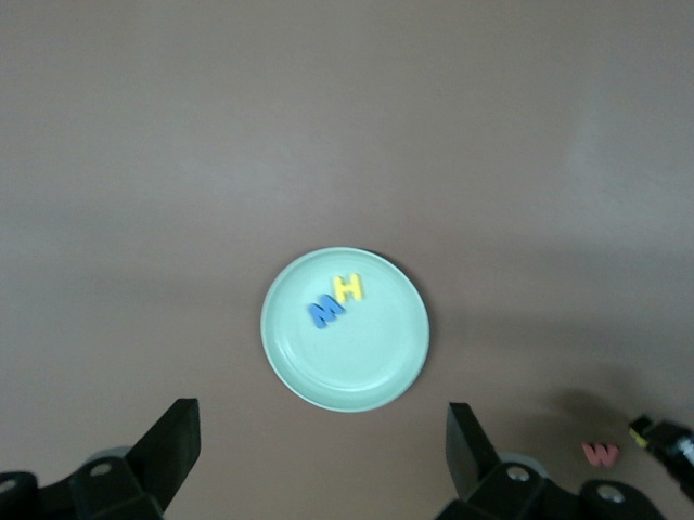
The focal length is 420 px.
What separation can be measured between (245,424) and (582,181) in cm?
51.1

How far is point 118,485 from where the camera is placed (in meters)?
0.097

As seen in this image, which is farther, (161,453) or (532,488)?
(161,453)

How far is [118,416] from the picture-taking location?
1.912 ft

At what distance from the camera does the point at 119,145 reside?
0.534m

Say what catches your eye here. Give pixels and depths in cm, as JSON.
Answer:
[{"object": "mint plate", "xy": [369, 374], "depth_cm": 51.8}]

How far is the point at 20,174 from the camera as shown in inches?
21.97

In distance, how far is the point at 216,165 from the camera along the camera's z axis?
52.1 cm

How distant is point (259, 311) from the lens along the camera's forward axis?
536mm

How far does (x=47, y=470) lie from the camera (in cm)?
60.9

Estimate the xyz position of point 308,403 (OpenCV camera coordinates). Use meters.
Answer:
(-0.054, 0.180, 0.543)

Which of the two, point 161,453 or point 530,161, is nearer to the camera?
point 161,453

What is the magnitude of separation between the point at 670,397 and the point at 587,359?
0.102 m

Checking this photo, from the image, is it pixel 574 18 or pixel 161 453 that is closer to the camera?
pixel 161 453

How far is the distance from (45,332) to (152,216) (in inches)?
9.28

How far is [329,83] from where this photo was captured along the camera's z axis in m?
0.491

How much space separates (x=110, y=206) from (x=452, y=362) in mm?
482

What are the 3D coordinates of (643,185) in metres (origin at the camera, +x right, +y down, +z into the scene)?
(0.323, -0.087, 0.458)
